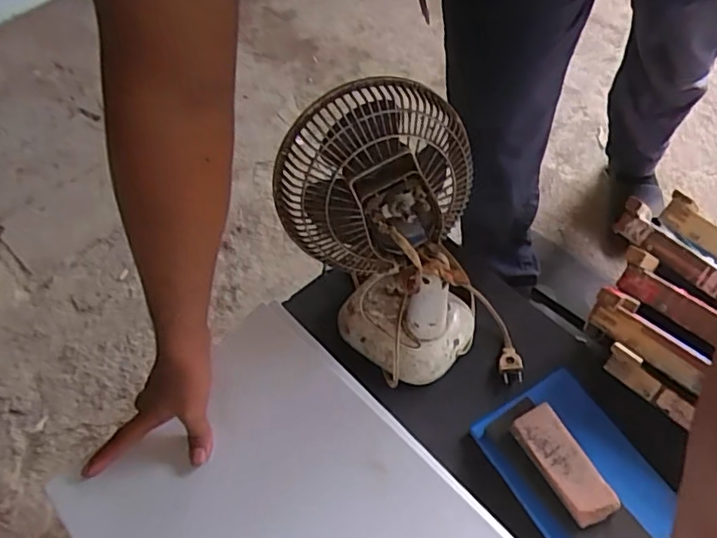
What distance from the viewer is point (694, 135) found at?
50.82 inches

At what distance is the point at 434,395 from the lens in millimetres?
730

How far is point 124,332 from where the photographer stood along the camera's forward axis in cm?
117.0

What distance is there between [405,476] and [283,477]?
0.12m

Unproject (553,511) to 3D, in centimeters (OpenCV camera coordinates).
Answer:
(21.3, 26.4, 61.9)

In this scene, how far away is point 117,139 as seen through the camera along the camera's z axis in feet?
1.51

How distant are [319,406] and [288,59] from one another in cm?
109.0

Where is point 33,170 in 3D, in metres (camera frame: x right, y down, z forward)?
(-0.702, -0.215, 1.391)

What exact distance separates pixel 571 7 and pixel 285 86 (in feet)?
3.13

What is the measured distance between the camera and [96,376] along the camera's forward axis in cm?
112.3

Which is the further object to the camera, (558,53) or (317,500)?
(558,53)

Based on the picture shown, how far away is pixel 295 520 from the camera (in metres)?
0.58

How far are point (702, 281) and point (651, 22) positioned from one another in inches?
13.28

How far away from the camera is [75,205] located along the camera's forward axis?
1332 millimetres

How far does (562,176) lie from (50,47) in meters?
1.30

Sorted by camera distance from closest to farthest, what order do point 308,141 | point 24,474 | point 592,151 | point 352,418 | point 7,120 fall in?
1. point 308,141
2. point 352,418
3. point 24,474
4. point 592,151
5. point 7,120

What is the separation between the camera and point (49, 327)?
1.21 meters

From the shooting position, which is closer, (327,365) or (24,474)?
(327,365)

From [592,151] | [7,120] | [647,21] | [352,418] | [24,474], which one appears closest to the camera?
[352,418]

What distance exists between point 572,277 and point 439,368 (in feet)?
1.69

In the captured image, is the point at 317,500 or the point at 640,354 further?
the point at 640,354

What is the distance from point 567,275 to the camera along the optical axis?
1137 millimetres

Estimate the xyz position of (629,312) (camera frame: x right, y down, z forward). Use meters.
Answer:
(0.328, 0.053, 0.682)
